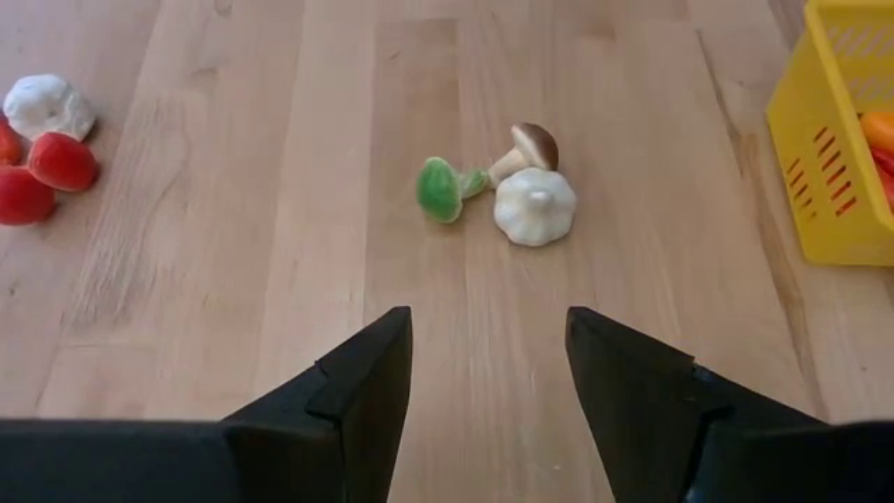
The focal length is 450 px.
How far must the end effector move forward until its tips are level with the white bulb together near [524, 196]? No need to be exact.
4 inches
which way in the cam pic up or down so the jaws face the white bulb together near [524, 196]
up
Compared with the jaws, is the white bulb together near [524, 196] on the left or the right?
right
